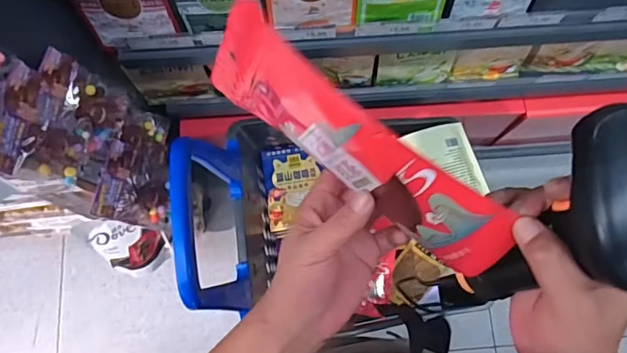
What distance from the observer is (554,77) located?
0.973 meters

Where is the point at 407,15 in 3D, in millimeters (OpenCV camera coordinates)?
(145, -247, 748)

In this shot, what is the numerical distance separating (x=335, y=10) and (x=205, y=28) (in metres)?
0.199

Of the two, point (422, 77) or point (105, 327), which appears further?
point (105, 327)

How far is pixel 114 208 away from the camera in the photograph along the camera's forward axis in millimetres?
809

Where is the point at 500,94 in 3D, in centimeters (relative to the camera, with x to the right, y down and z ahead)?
(40.3, -17.6, 104.9)

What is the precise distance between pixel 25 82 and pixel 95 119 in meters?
0.137

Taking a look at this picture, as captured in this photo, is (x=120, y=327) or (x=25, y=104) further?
(x=120, y=327)

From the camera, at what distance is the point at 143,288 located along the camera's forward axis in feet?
4.637

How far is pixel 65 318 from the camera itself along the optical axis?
1.404m

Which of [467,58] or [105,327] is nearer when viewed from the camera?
[467,58]

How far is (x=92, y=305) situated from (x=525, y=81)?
4.102ft

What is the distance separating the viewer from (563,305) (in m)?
0.283

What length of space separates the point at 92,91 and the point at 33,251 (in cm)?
93.5

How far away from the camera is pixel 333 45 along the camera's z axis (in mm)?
801

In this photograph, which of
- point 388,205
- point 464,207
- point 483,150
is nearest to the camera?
point 464,207

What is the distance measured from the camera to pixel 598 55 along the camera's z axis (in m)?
0.978

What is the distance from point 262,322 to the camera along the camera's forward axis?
0.374 meters

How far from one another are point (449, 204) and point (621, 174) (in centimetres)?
9.3

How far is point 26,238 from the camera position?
140.9 centimetres

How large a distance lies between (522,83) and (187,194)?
2.368 ft

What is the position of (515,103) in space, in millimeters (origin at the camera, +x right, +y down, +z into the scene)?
(445, -161, 1068)

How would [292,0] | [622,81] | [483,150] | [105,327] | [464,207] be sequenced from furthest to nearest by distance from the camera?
[105,327] → [483,150] → [622,81] → [292,0] → [464,207]
